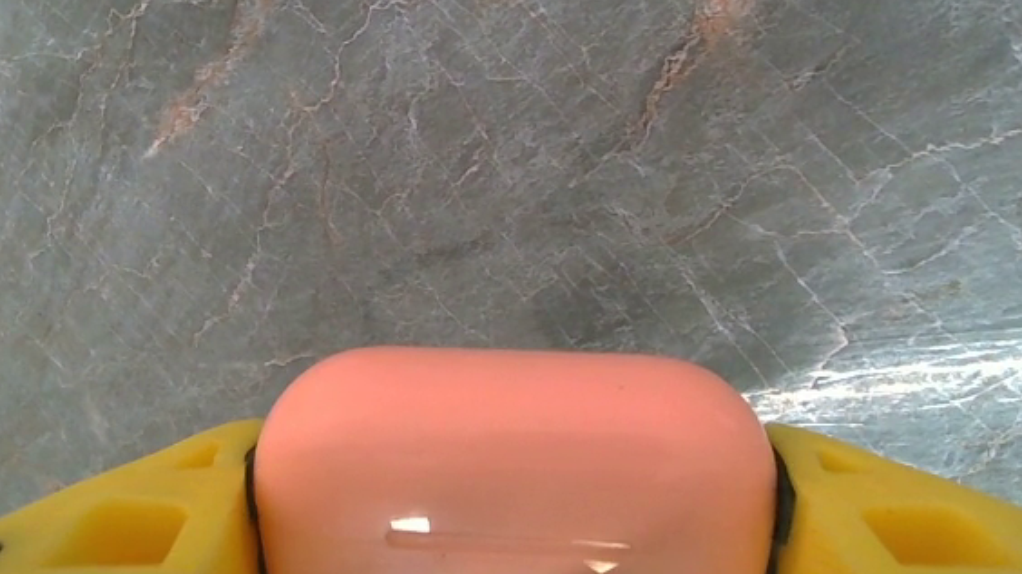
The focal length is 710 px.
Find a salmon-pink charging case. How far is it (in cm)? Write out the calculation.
Location: (448, 493)
Edges: (254, 492), (774, 492)
Apparent size = 774 - 254 = 520 px
True size ~ 5.3 cm
Distance = focal length * true size / apparent size = 710 * 5.3 / 520 = 7.2 cm
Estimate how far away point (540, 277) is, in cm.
17.9
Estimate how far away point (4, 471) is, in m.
0.357
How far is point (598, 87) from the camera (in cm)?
15.6
